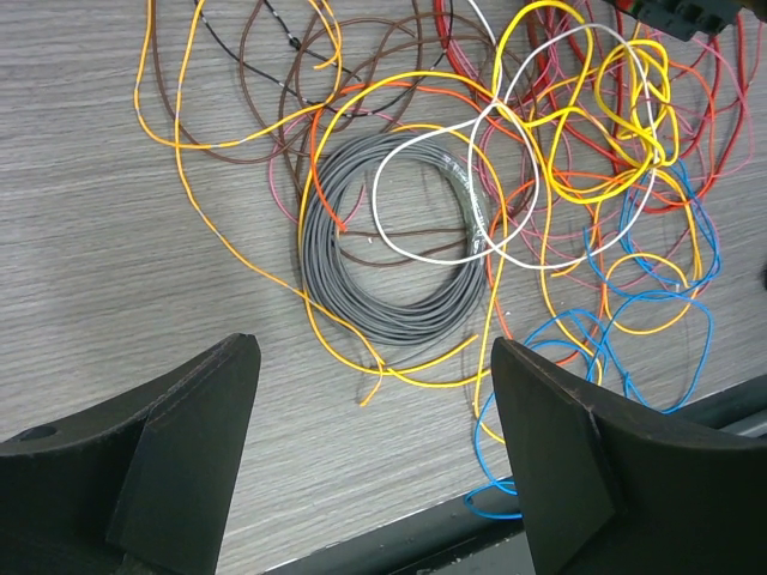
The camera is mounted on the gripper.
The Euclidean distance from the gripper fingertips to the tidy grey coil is twelve centimetres.
